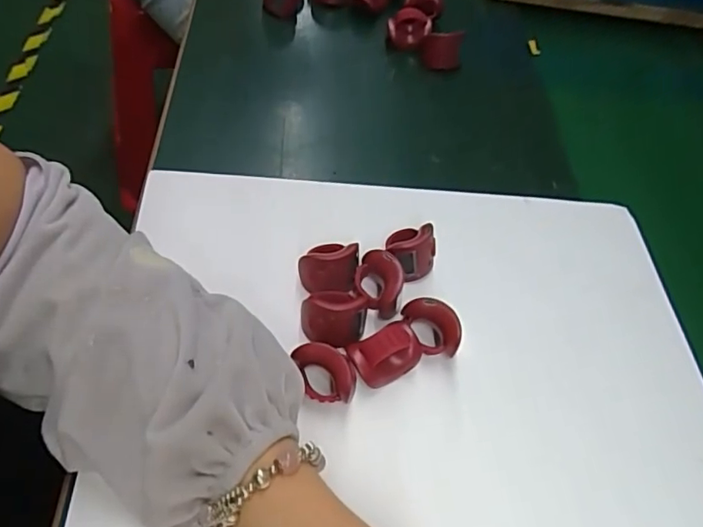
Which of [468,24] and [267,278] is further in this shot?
[468,24]

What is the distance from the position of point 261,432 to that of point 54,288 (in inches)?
4.66

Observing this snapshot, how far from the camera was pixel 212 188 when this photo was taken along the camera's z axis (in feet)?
1.321

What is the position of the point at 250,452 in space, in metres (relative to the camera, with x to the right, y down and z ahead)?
(-0.044, 0.081, 0.229)

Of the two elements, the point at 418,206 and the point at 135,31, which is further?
the point at 135,31

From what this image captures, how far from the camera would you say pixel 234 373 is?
0.799ft

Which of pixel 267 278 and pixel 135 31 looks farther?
pixel 135 31

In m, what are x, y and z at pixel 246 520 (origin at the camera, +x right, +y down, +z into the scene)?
(-0.044, 0.106, 0.222)

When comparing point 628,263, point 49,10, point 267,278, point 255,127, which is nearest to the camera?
point 628,263

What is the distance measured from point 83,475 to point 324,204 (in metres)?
0.249

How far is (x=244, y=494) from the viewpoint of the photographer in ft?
0.731

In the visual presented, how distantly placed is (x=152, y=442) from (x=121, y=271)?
88 millimetres

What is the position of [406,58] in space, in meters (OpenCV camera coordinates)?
(0.050, -0.190, 0.509)

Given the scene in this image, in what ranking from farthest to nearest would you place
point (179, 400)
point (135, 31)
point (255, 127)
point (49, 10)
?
point (49, 10)
point (135, 31)
point (255, 127)
point (179, 400)

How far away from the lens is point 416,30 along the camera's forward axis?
512 mm

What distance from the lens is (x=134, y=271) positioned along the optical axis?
0.263 metres

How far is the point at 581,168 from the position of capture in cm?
68.7

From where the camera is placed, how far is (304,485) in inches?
9.08

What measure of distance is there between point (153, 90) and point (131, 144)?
16.8 cm

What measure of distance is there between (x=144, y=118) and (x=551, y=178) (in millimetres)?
858

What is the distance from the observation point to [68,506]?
24.9cm

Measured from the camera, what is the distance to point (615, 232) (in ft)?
1.365

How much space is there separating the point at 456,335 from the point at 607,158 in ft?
1.511
